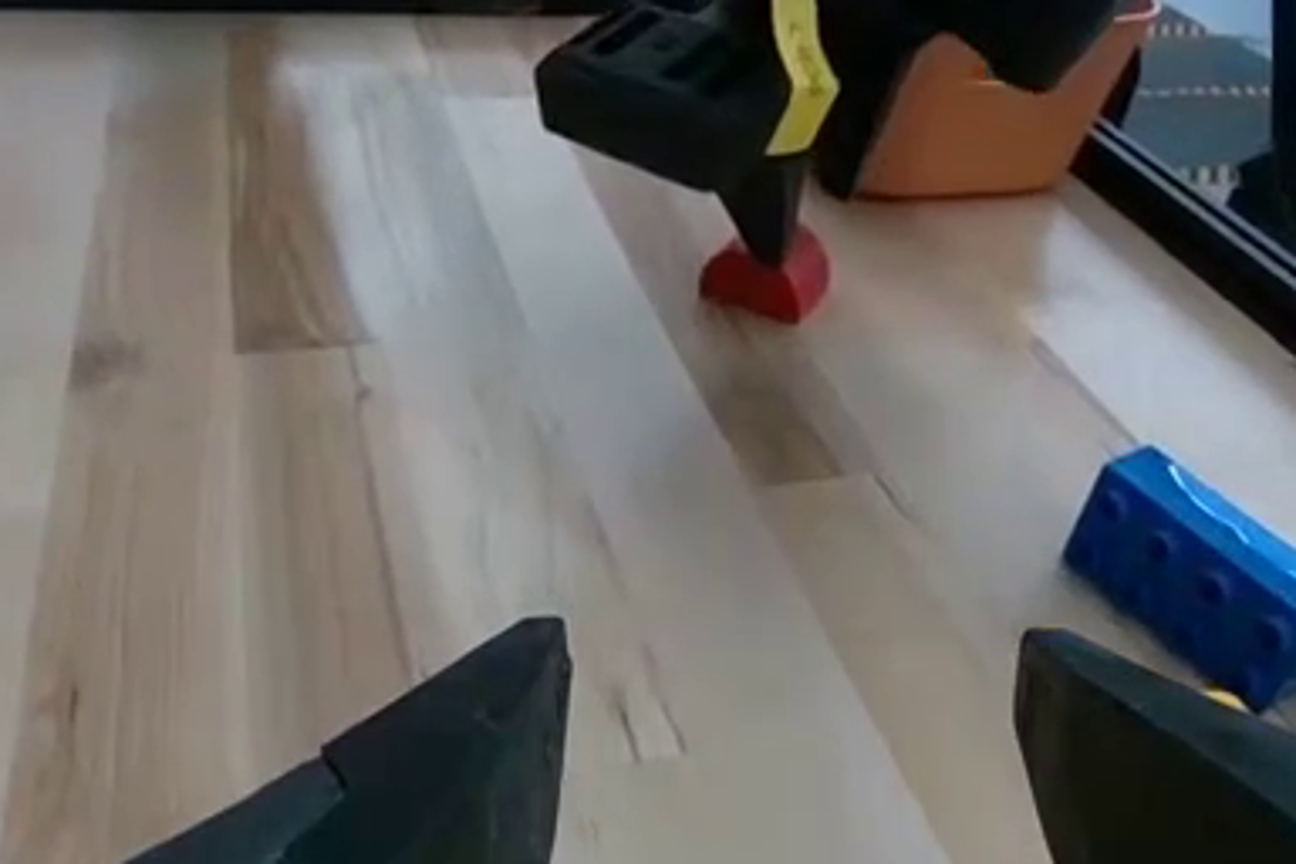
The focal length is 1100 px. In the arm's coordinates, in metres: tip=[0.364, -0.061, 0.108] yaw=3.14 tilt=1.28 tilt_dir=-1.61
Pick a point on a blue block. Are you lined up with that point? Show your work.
Blue block: pixel (1209, 572)
Going straight down, the gripper lands: below the picture
Error right in the picture ≈ 0.121 m
Error up in the picture ≈ 0.118 m
Picture right, in the arm's axes = (cos(yaw), sin(yaw)) = (cos(3.14), sin(3.14)) = (-1.000, 0.002)
Picture up, in the arm's axes = (-sin(yaw), cos(yaw)) = (-0.002, -1.000)
Move = error right × picture right + error up × picture up = 0.121 × (-1.000, 0.002) + 0.118 × (-0.002, -1.000) = (-0.121, -0.118) m
Goal = tip + move = (0.364, -0.061) + (-0.121, -0.118) = (0.243, -0.179) m
Length of the move = √((-0.121)² + (-0.118)²) = 0.169 m
Lined up (within 0.02 m)? 0.169 ≥ 0.02, so no
